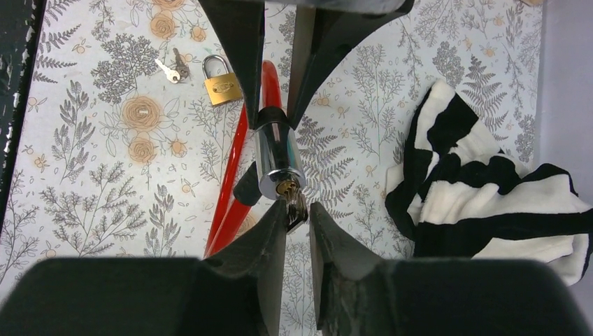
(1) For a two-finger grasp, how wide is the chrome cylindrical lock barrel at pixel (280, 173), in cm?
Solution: Approx. 2.3 cm
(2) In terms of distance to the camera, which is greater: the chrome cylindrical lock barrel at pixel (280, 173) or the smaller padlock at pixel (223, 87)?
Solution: The smaller padlock
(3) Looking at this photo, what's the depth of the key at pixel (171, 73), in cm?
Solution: Approx. 34.8 cm
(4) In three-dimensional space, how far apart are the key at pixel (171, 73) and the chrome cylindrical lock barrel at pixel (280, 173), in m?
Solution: Approx. 0.267 m
